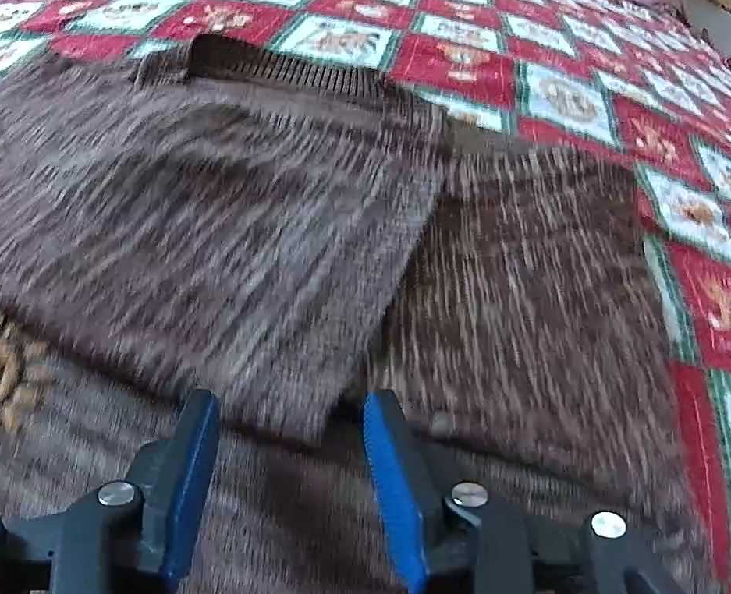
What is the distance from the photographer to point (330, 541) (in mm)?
114

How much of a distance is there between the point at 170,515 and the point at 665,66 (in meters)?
0.756

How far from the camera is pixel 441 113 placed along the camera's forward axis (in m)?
0.255

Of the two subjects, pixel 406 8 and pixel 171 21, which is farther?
pixel 406 8

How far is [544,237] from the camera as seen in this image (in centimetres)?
19.1

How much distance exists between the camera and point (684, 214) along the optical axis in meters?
0.272

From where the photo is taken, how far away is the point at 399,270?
16.7 cm

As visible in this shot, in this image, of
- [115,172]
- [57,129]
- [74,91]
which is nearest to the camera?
[115,172]

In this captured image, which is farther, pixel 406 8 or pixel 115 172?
pixel 406 8

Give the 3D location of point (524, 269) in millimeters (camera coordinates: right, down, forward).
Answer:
(62, -10, 179)

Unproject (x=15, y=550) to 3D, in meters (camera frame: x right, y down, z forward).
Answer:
(-0.055, 0.044, 0.055)

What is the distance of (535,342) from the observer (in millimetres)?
157

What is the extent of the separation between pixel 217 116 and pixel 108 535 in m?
0.194

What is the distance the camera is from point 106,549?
57 millimetres

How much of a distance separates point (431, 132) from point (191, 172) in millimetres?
129

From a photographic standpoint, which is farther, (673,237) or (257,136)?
(673,237)

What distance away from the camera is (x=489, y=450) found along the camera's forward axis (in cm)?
13.2

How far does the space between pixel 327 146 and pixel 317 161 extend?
15 mm

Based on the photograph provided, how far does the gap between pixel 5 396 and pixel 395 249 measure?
146 mm

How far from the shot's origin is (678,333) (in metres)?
0.191

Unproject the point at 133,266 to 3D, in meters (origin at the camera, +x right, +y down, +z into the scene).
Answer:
(-0.081, -0.011, 0.155)

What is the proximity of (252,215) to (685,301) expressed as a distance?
0.215m

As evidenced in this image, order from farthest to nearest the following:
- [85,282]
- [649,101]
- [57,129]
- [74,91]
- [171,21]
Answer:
1. [649,101]
2. [171,21]
3. [74,91]
4. [57,129]
5. [85,282]
